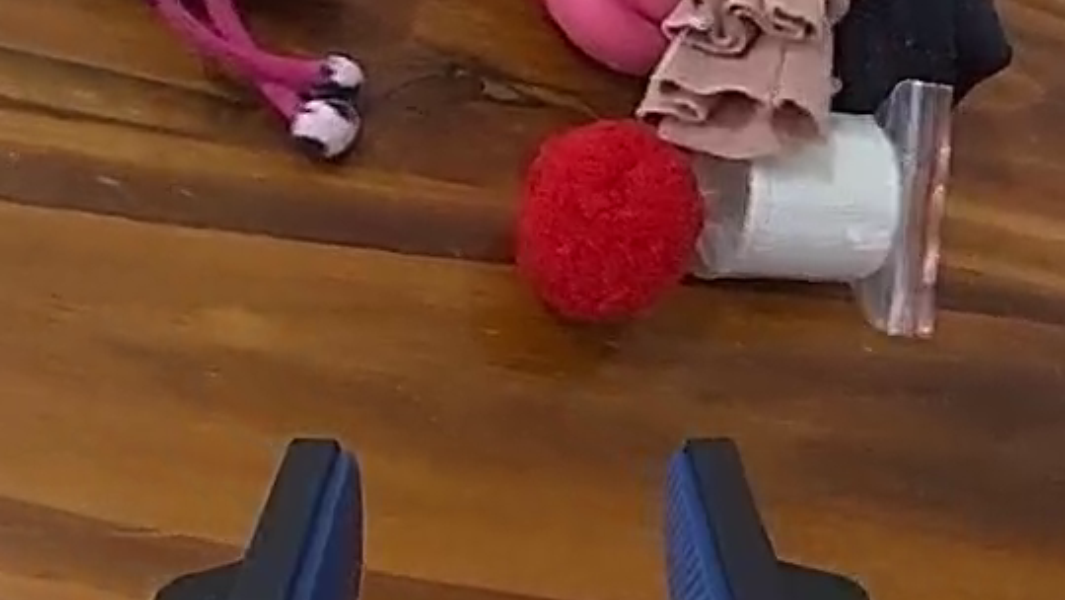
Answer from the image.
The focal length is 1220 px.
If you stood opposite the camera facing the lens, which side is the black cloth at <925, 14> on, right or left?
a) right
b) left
b) left
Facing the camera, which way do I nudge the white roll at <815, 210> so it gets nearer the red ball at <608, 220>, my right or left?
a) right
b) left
a) right
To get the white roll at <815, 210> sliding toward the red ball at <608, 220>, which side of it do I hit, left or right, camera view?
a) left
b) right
b) right
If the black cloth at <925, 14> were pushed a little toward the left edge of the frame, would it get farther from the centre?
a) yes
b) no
b) no
